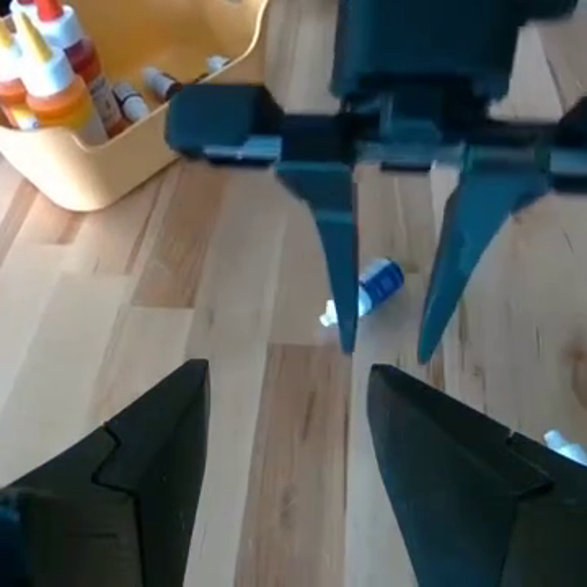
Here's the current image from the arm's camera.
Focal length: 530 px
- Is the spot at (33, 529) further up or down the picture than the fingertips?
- Down
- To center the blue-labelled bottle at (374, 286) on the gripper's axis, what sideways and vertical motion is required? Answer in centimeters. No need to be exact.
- Right by 5cm / down by 3cm
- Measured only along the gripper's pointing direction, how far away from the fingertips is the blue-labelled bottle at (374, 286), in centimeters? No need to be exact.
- Approximately 16cm
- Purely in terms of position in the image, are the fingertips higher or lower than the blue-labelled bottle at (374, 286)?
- Lower
